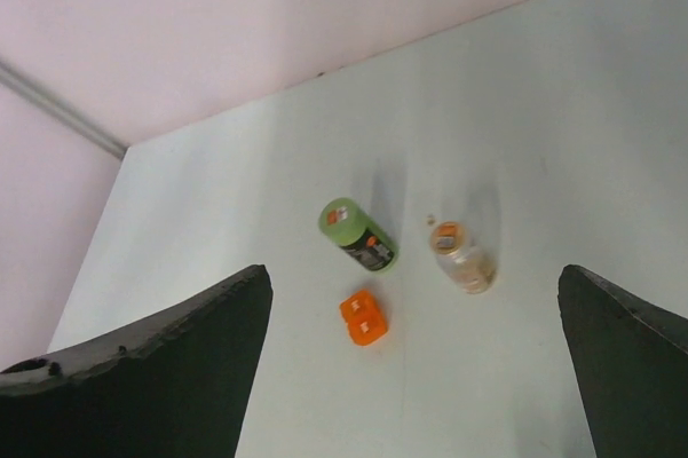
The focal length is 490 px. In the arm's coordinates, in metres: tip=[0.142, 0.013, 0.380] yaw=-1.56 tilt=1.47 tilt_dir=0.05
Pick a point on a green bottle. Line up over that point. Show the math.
Green bottle: pixel (346, 223)
Spot straight below the gripper: (594, 448)
Gap right in the picture ~ -0.204 m
Gap up in the picture ~ 0.223 m
Picture right, in the arm's axes = (cos(yaw), sin(yaw)) = (cos(-1.56), sin(-1.56)) = (0.011, -1.000)
Picture up, in the arm's axes = (-sin(yaw), cos(yaw)) = (1.000, 0.011)
Move = gap right * picture right + gap up * picture up = -0.204 * (0.011, -1.000) + 0.223 * (1.000, 0.011) = (0.221, 0.206) m
Target = tip + move = (0.142, 0.013) + (0.221, 0.206) = (0.363, 0.219) m
Distance to move = sqrt(0.221**2 + 0.206**2) = 0.302 m
Already lined up (within 0.02 m)? 0.302 >= 0.02, so no
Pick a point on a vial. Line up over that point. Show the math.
Vial: pixel (464, 260)
Spot straight below the gripper: (594, 448)
Gap right in the picture ~ -0.082 m
Gap up in the picture ~ 0.166 m
Picture right, in the arm's axes = (cos(yaw), sin(yaw)) = (cos(-1.56), sin(-1.56)) = (0.011, -1.000)
Picture up, in the arm's axes = (-sin(yaw), cos(yaw)) = (1.000, 0.011)
Move = gap right * picture right + gap up * picture up = -0.082 * (0.011, -1.000) + 0.166 * (1.000, 0.011) = (0.165, 0.084) m
Target = tip + move = (0.142, 0.013) + (0.165, 0.084) = (0.307, 0.097) m
Distance to move = sqrt(0.165**2 + 0.084**2) = 0.185 m
Already lined up (within 0.02 m)? 0.185 >= 0.02, so no
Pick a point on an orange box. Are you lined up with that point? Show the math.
Orange box: pixel (363, 315)
Spot straight below the gripper: (594, 448)
Gap right in the picture ~ -0.225 m
Gap up in the picture ~ 0.151 m
Picture right, in the arm's axes = (cos(yaw), sin(yaw)) = (cos(-1.56), sin(-1.56)) = (0.011, -1.000)
Picture up, in the arm's axes = (-sin(yaw), cos(yaw)) = (1.000, 0.011)
Move = gap right * picture right + gap up * picture up = -0.225 * (0.011, -1.000) + 0.151 * (1.000, 0.011) = (0.149, 0.227) m
Target = tip + move = (0.142, 0.013) + (0.149, 0.227) = (0.291, 0.240) m
Distance to move = sqrt(0.149**2 + 0.227**2) = 0.272 m
Lined up (within 0.02 m)? 0.272 >= 0.02, so no
